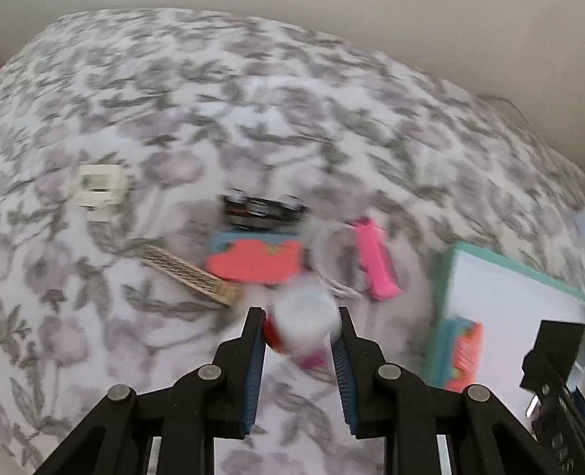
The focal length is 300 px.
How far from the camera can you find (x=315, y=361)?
0.22 metres

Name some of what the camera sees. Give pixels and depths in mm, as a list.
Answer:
- red tube (301, 331): 99 mm
- floral bed (101, 100): 310 mm

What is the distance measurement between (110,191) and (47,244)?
9.7 cm

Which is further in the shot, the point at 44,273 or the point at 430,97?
the point at 430,97

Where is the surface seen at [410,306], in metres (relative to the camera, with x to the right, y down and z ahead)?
(0.105, 0.061, 0.248)

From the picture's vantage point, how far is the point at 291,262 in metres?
0.22

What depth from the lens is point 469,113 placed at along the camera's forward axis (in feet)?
1.18

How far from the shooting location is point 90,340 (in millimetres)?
206

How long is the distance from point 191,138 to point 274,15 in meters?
0.31

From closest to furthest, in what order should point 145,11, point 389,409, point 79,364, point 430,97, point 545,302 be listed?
point 389,409 → point 79,364 → point 545,302 → point 430,97 → point 145,11

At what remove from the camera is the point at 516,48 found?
0.30 meters

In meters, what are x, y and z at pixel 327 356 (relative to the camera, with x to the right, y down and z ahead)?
(0.028, 0.095, 0.226)

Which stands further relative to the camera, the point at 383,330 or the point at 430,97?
the point at 430,97

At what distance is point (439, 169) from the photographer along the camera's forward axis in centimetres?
30.6

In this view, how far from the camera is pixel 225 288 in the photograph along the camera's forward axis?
22.1 centimetres

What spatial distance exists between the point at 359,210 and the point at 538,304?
0.25m

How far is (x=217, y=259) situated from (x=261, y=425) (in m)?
0.14

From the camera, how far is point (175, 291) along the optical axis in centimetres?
23.3
